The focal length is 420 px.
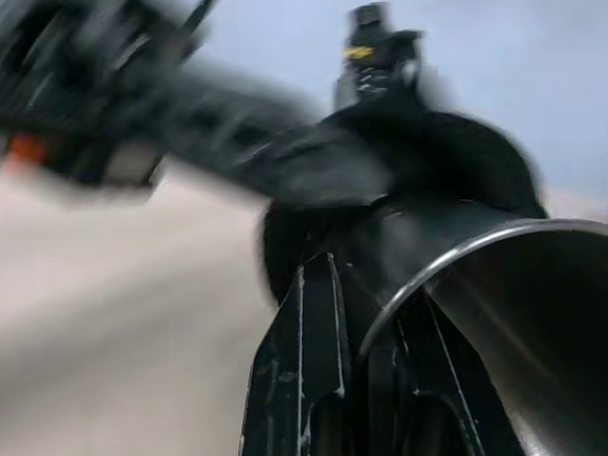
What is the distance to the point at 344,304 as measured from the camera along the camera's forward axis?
7.0cm

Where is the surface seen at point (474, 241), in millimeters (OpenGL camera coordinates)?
(26, -2, -64)

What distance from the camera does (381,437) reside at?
6.2cm

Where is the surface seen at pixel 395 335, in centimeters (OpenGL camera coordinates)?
(1.4, -1.7, -6.4)

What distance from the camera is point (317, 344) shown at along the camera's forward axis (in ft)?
0.203

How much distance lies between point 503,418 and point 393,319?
0.020 metres

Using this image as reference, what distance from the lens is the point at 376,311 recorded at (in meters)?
0.066

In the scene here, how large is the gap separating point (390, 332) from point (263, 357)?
0.066 ft

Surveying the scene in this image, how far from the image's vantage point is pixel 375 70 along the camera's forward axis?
48.0cm

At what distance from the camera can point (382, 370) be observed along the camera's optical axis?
0.205 ft

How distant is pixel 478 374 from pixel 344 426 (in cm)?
2.1

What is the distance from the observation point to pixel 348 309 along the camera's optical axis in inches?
2.75

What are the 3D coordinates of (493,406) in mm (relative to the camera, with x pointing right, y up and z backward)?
(26, -25, -57)

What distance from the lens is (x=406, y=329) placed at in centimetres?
6.5

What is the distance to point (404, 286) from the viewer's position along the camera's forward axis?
0.065 metres
